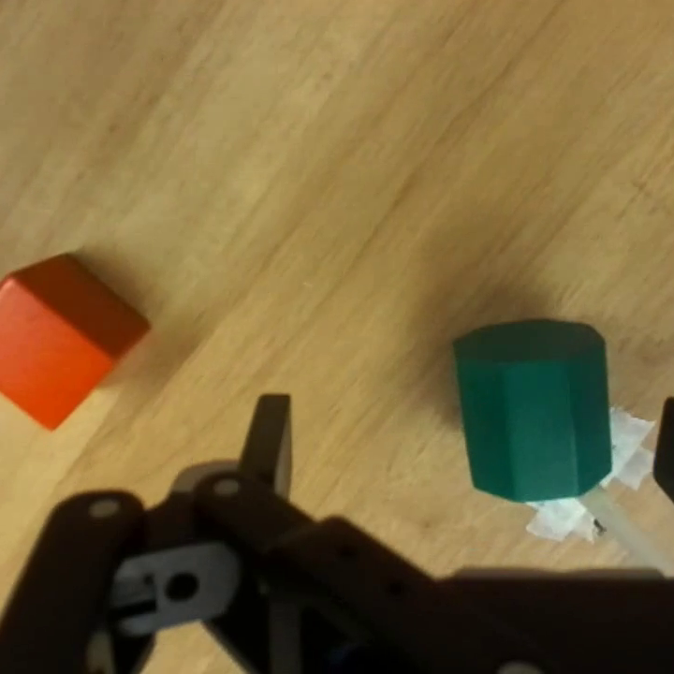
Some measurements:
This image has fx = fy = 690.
If I drew a straight line from the orange block at x=53, y=329 to the green block at x=532, y=368, how long would it be?
(A) 9 inches
(B) 19 inches
(C) 2 inches
(D) 5 inches
Answer: D
